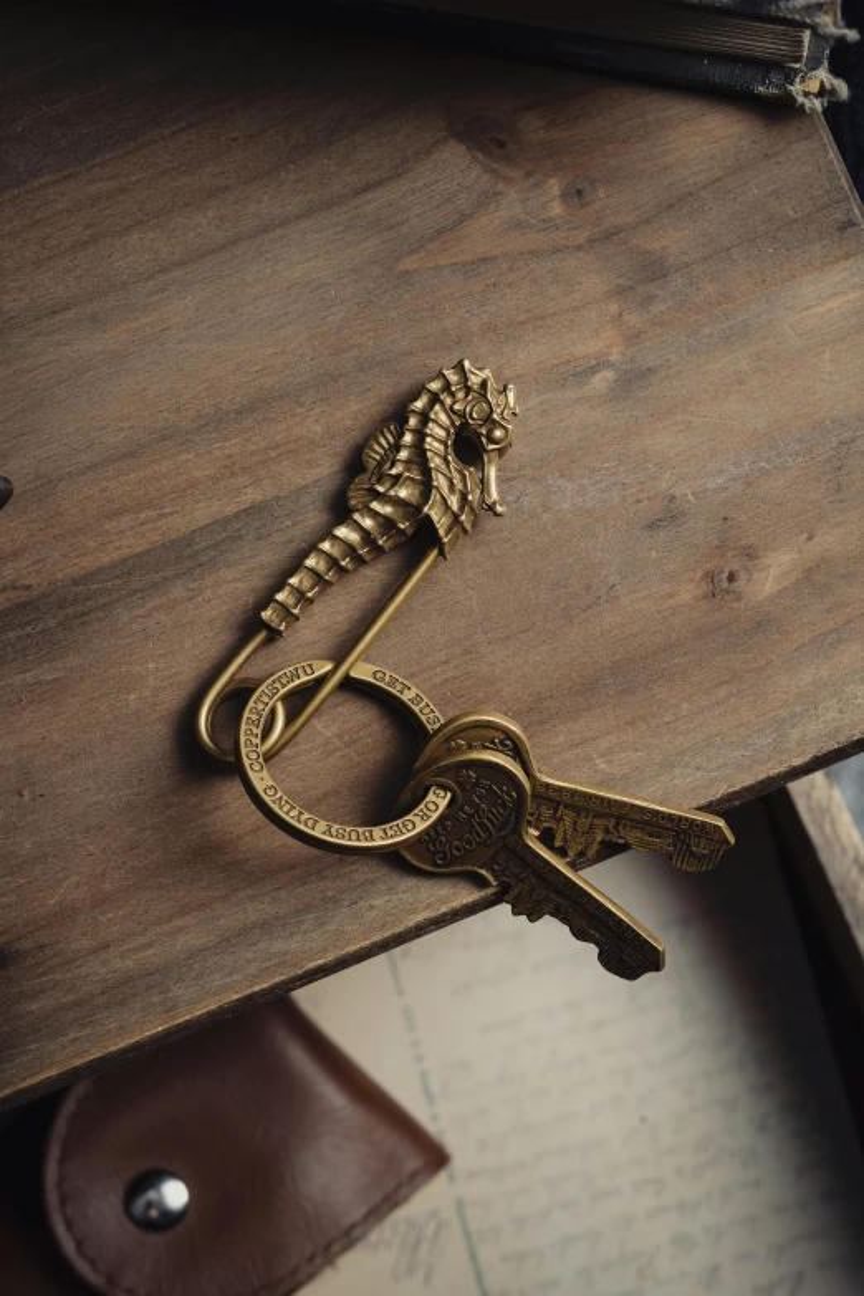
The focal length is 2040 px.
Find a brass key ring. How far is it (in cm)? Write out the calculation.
Position in the image: (315, 821)
Endpoints: (254, 694), (421, 836)
Size in the image = sqrt((421 - 254)**2 + (836 - 694)**2) = 219 px
True size ~ 3.5 cm
Distance from the camera = focal length * true size / size in the image = 2040 * 3.5 / 219 = 32.6 cm
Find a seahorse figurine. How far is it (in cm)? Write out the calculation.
Position in the image: (414, 482)
Endpoints: (272, 628), (507, 386)
Size in the image = sqrt((507 - 272)**2 + (628 - 386)**2) = 337 px
True size ~ 5.8 cm
Distance from the camera = focal length * true size / size in the image = 2040 * 5.8 / 337 = 35.1 cm
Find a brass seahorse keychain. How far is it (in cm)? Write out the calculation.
Position in the image: (470, 748)
Endpoints: (366, 446), (614, 972)
Size in the image = sqrt((614 - 366)**2 + (972 - 446)**2) = 582 px
True size ~ 9.7 cm
Distance from the camera = focal length * true size / size in the image = 2040 * 9.7 / 582 = 34.0 cm
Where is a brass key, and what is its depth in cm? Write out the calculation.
Position in the image: (585, 805)
Endpoints: (436, 735), (717, 861)
Size in the image = sqrt((717 - 436)**2 + (861 - 735)**2) = 308 px
True size ~ 5.1 cm
Distance from the camera = focal length * true size / size in the image = 2040 * 5.1 / 308 = 33.8 cm
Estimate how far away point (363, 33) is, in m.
0.38
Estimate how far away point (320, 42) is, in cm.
37.9
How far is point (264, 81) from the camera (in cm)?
37.6
